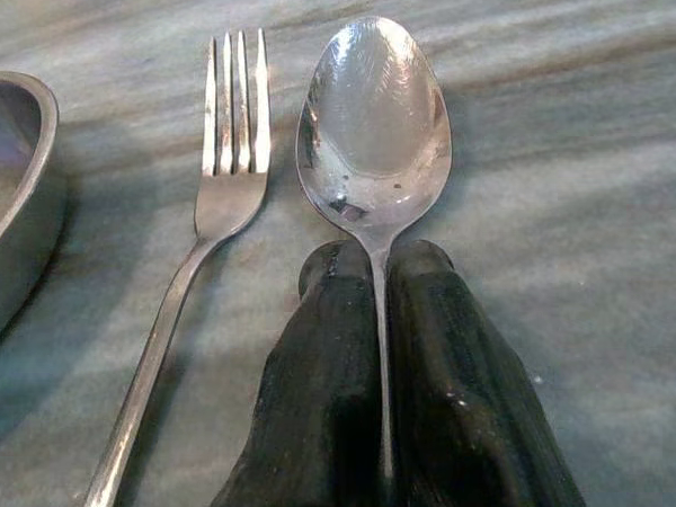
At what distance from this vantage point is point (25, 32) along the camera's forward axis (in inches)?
11.37

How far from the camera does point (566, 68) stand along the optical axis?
13.5 cm

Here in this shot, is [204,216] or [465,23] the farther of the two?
[465,23]

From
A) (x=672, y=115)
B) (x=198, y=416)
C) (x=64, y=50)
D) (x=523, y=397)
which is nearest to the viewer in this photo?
(x=523, y=397)

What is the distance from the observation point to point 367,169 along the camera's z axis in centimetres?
12.1

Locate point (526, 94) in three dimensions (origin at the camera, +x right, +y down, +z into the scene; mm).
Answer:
(54, -46, 132)

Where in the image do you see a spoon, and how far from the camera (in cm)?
[374, 123], 12.4 cm

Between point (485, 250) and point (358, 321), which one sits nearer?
point (358, 321)

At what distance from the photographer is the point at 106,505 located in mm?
85

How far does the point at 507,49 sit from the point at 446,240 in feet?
0.264

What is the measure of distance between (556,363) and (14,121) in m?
0.169

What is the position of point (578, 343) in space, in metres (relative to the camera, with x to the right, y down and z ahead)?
(0.045, 0.017, 0.086)

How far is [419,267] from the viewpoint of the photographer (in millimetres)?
89

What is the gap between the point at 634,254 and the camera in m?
0.094

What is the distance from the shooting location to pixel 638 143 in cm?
11.2

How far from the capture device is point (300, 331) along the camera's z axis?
7.3cm

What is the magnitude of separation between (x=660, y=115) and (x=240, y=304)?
115 mm

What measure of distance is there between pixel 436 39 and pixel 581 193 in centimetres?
8.5
